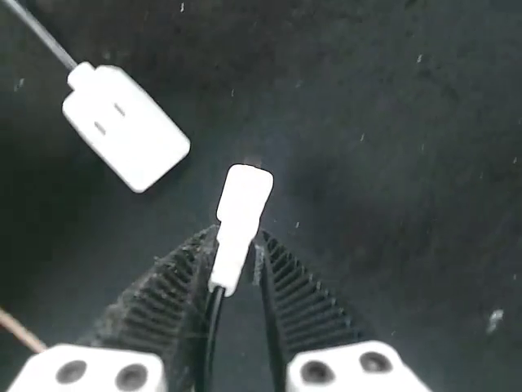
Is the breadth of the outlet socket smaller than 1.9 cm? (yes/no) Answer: No
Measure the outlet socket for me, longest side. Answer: ~5.7 cm
